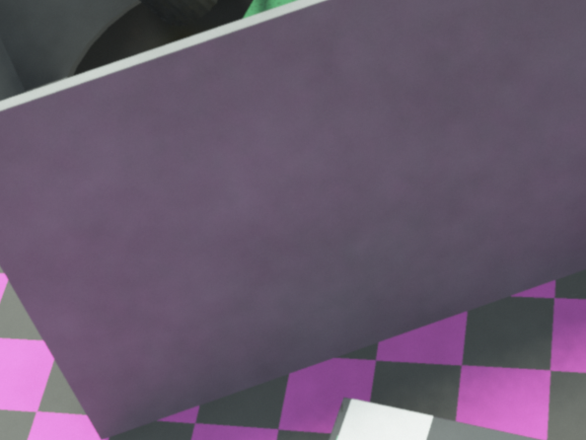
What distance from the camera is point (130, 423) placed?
605 mm

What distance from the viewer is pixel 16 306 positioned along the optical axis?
0.669 metres

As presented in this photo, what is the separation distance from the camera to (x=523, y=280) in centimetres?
61.5

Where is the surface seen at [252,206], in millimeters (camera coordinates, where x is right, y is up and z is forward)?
(-17, 5, 517)

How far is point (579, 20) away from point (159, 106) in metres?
0.168

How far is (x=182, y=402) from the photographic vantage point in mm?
605

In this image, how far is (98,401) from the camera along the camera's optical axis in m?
0.584

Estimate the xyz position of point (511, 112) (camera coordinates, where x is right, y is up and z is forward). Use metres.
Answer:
(0.090, 0.044, 0.523)

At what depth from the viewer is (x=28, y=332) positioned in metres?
0.656

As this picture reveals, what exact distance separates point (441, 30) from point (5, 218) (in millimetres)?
180

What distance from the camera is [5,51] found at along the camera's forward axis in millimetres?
736

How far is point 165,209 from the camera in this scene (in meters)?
0.503

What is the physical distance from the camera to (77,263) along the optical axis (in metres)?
0.511

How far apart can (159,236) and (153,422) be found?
5.26 inches

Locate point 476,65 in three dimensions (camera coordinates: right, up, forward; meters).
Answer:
(0.072, 0.060, 0.496)

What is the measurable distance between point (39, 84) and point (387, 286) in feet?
0.961
